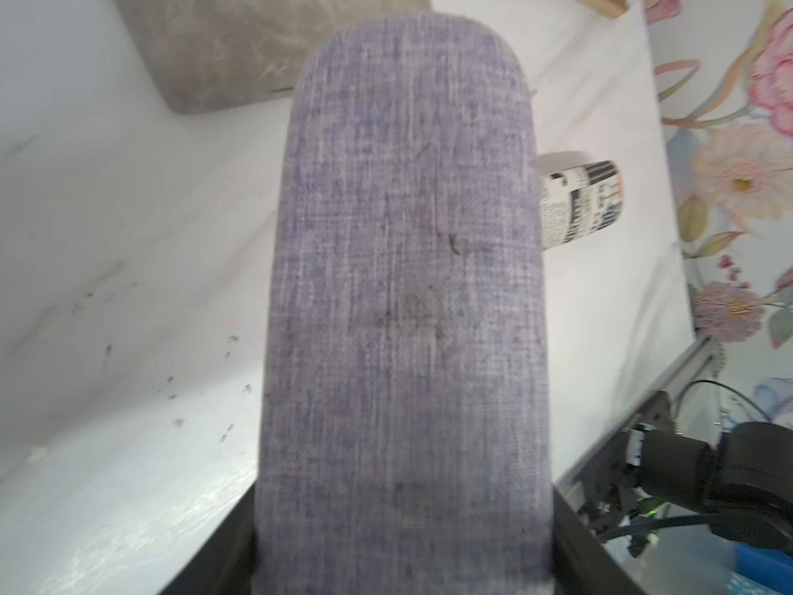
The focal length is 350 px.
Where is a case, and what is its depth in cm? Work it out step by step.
Position in the image: (403, 300)
Endpoints: (269, 308), (544, 309)
Apparent size = √((544 - 269)² + (309 - 308)²) = 275 px
Actual size ≈ 5.7 cm
Distance from the camera = focal length · actual size / apparent size = 350 · 5.7 / 275 = 7.3 cm
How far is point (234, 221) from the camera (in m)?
0.177
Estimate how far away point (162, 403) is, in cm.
15.6
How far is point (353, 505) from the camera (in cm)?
6.4
